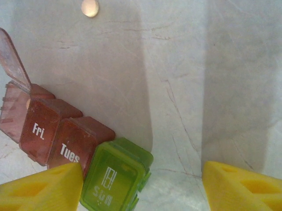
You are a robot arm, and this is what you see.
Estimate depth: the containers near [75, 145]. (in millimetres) Maybe 96 millimetres.
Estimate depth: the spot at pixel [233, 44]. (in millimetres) Maybe 85 millimetres.
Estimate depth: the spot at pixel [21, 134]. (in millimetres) Maybe 121 millimetres.
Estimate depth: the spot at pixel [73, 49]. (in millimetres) Maybe 123 millimetres.
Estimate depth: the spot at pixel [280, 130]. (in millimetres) Maybe 79 millimetres.
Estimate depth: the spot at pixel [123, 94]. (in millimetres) Maybe 109 millimetres.
